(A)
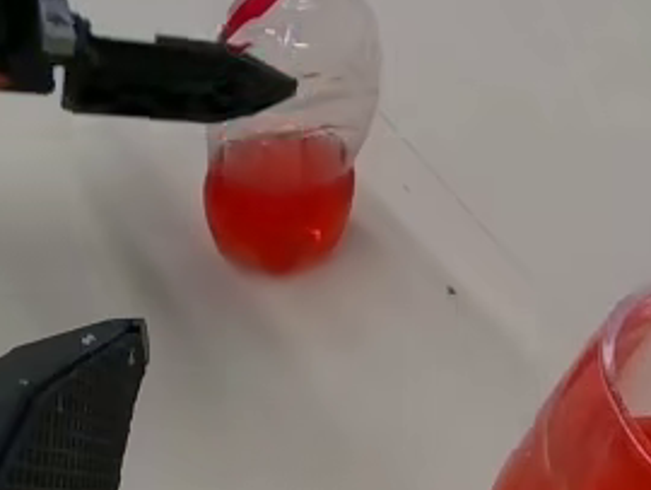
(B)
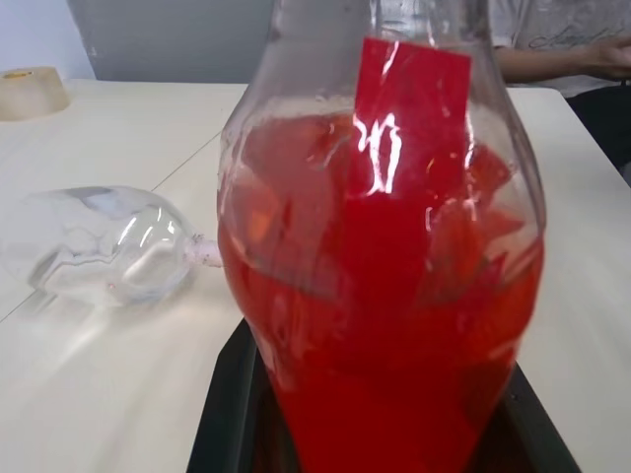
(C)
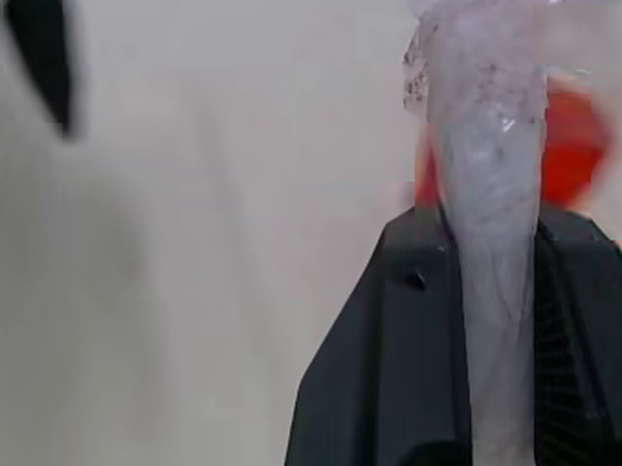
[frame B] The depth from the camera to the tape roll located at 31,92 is 54.1 cm.
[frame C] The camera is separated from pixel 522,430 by 8.1 cm.
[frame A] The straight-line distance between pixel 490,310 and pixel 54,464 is 33.7 cm.
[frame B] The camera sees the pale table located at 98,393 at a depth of 19.3 cm.
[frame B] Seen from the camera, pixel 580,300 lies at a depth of 22.5 cm.
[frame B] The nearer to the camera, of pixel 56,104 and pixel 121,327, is pixel 121,327.
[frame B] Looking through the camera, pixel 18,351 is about 21.5 cm away.
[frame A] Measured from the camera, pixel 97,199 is 42.1 cm away.
